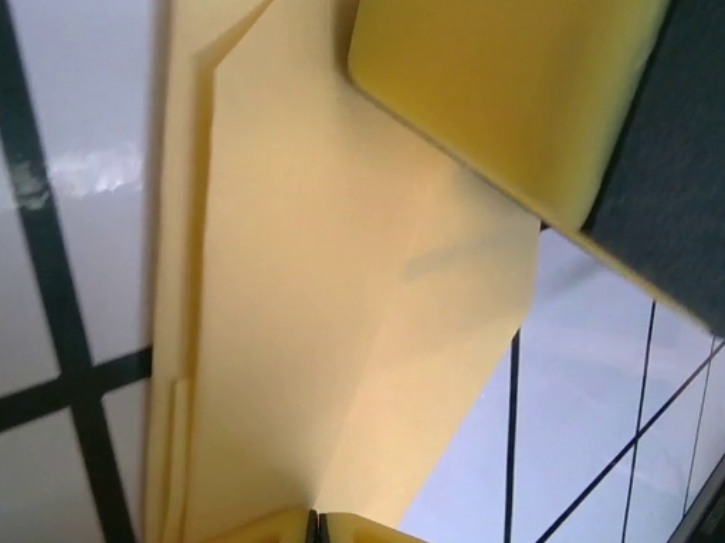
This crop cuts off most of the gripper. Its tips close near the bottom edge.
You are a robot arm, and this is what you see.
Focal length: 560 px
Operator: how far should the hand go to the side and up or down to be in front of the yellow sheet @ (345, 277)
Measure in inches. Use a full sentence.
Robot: In the plane at right angles to the fingers, the tool must move to align with the yellow sheet @ (345, 277) by 0.2 in to the right and 1.6 in up.
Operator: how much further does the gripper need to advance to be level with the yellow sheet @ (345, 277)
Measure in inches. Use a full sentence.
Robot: For the fingertips to be even with the yellow sheet @ (345, 277), the arm must advance 0.7 in.
